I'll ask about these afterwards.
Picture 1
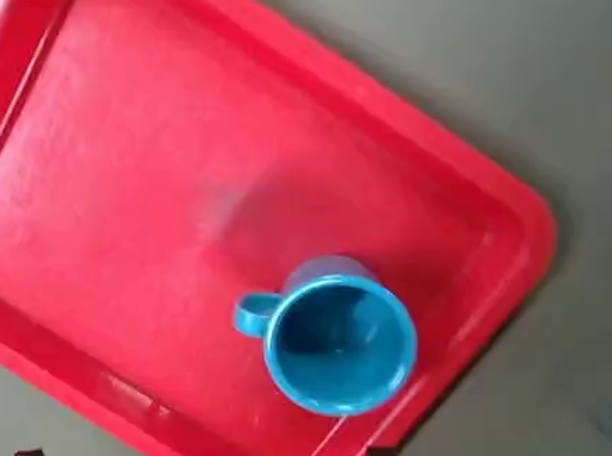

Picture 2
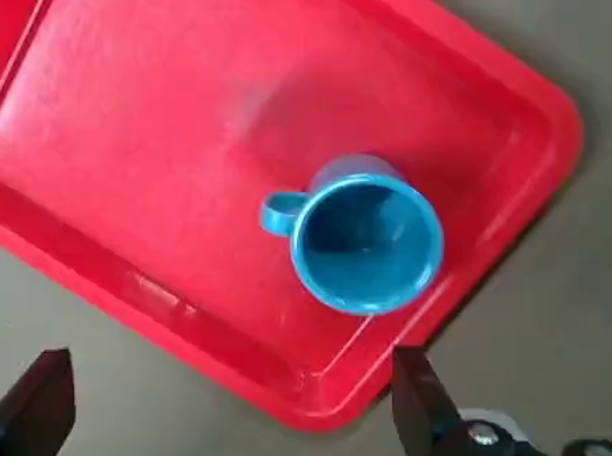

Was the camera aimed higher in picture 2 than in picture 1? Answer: No
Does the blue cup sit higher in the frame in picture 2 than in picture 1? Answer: Yes
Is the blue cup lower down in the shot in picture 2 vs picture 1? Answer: No
